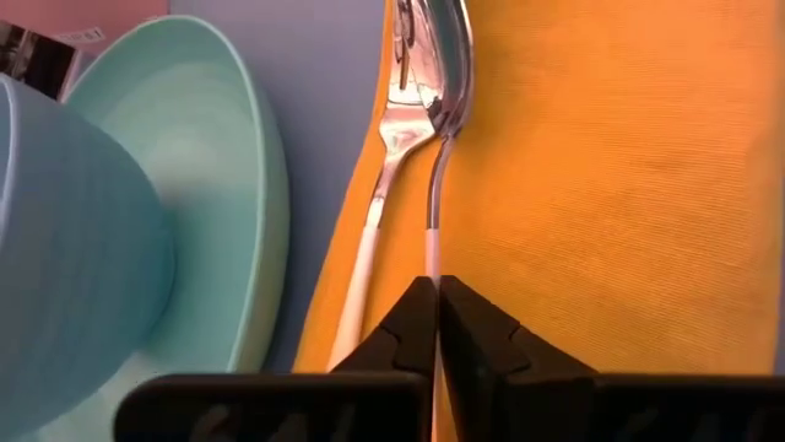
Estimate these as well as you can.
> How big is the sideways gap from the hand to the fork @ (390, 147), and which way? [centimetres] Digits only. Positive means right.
-1.2
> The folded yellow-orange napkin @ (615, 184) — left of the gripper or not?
no
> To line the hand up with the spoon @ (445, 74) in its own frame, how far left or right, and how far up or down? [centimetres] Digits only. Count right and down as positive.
[0.5, -5.5]
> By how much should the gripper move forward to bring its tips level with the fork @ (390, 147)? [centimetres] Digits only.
3.6
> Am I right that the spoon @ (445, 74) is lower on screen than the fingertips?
no
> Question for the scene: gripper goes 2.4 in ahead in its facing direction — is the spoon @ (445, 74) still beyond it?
no
